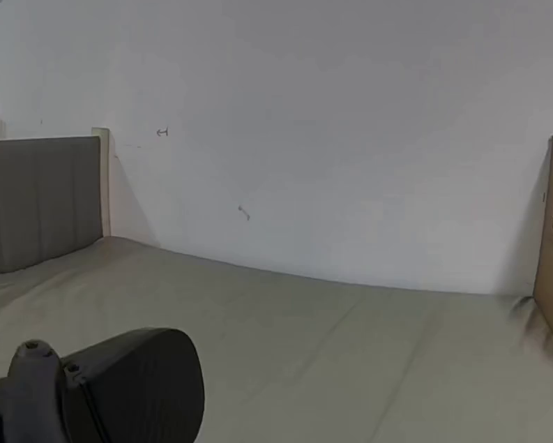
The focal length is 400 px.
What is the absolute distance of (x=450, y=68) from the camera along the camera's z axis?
0.957 metres

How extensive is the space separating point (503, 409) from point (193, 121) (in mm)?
1187

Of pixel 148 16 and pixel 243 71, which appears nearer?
pixel 243 71

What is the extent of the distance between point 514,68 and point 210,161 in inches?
39.07

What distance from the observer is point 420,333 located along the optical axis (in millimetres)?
898

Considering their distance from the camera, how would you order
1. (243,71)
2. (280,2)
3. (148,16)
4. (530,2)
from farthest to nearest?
(148,16), (243,71), (280,2), (530,2)

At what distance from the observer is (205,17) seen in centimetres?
122.5

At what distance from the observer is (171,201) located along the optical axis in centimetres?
142.0

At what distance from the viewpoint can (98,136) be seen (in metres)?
1.448

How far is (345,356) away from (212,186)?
2.414ft

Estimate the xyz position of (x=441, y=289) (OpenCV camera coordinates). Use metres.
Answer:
(0.477, 0.218, 1.121)

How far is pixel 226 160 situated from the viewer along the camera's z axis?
4.247 ft

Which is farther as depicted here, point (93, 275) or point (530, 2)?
point (93, 275)

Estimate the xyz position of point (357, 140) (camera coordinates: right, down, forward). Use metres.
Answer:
(0.229, -0.232, 1.111)

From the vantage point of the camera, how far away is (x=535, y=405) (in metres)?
0.584

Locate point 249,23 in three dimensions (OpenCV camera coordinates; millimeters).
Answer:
(-118, -606, 1165)

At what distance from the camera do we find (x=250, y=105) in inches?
48.06

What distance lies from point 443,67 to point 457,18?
0.151m

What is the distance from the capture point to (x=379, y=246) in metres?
1.160

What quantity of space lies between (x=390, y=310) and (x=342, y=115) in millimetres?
565

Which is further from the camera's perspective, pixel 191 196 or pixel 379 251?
pixel 191 196

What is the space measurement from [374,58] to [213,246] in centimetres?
81.2

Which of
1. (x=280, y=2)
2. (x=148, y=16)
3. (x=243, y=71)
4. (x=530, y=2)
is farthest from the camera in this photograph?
(x=148, y=16)
